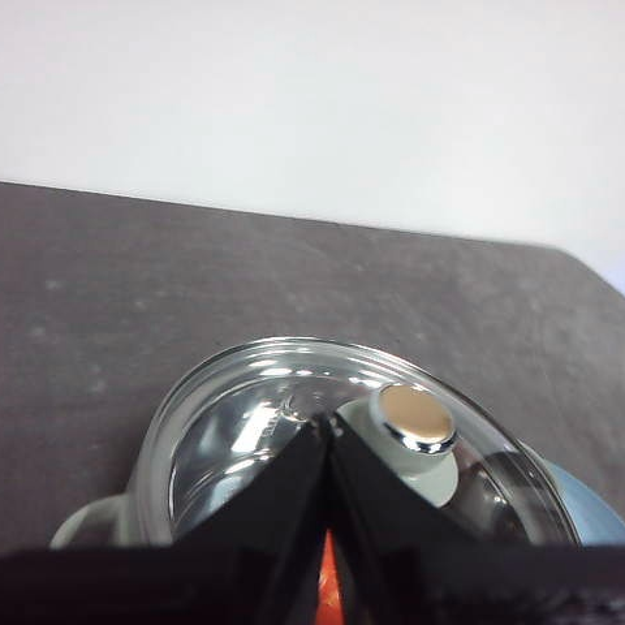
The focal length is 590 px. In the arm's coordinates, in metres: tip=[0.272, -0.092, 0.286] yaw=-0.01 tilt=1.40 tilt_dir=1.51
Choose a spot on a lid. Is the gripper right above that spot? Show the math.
Lid: at (231, 416)
Going straight down, the gripper lands: below the picture
Gap right in the picture ≈ -0.010 m
Gap up in the picture ≈ 0.172 m
Picture right, in the arm's axes = (cos(yaw), sin(yaw)) = (cos(-0.01), sin(-0.01)) = (1.000, -0.010)
Picture up, in the arm's axes = (-sin(yaw), cos(yaw)) = (0.010, 1.000)
Move = gap right * picture right + gap up * picture up = -0.010 * (1.000, -0.010) + 0.172 * (0.010, 1.000) = (-0.008, 0.172) m
Target = tip + move = (0.272, -0.092) + (-0.008, 0.172) = (0.264, 0.080) m
Distance to move = sqrt((-0.008)^2 + 0.172^2) = 0.172 m
Lined up (within 0.02 m)? 0.172 >= 0.02, so no
